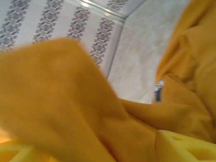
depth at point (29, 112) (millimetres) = 76
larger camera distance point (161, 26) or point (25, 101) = point (161, 26)
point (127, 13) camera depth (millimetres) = 780
